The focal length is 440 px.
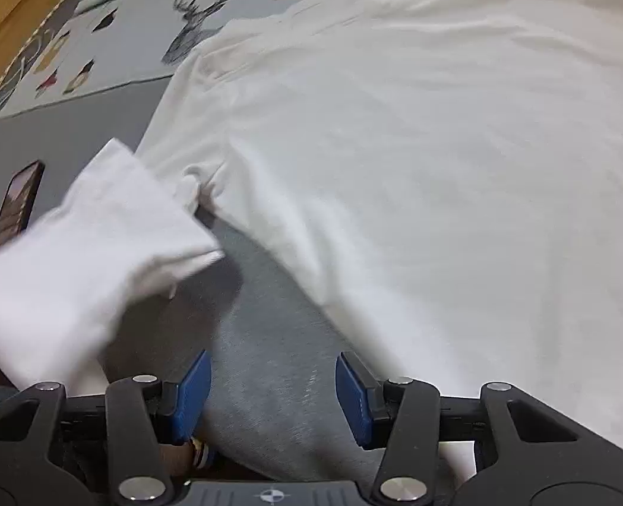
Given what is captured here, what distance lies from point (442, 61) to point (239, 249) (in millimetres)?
244

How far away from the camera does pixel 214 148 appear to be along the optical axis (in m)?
0.417

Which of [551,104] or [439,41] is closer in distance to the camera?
[551,104]

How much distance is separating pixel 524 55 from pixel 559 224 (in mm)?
171

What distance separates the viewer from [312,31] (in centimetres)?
45.1

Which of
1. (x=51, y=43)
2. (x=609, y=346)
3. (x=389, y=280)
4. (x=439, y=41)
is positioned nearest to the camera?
(x=609, y=346)

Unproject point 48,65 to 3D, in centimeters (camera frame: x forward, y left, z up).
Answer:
(78.9, 56.1, 41.6)

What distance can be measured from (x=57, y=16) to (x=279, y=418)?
1198 mm

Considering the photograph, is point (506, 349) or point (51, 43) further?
point (51, 43)

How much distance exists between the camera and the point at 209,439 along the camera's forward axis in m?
0.294

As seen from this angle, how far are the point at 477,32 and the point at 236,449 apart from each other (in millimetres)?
406

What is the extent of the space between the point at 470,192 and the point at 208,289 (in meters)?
0.214

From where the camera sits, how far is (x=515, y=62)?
0.334m

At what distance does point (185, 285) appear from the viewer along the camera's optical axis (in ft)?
1.183

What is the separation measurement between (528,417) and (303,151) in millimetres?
320

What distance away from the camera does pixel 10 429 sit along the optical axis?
0.069 meters

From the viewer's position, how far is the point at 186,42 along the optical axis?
565 millimetres

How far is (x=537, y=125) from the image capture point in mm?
301

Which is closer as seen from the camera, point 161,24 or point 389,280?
point 389,280

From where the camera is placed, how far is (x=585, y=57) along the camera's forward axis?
1.030 feet

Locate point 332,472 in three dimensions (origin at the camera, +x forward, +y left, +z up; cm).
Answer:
(25.2, -1.5, -13.4)

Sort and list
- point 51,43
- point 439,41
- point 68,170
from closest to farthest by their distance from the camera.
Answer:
point 439,41 < point 68,170 < point 51,43

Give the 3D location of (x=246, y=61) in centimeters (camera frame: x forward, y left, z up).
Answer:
(47.6, 7.1, 22.0)
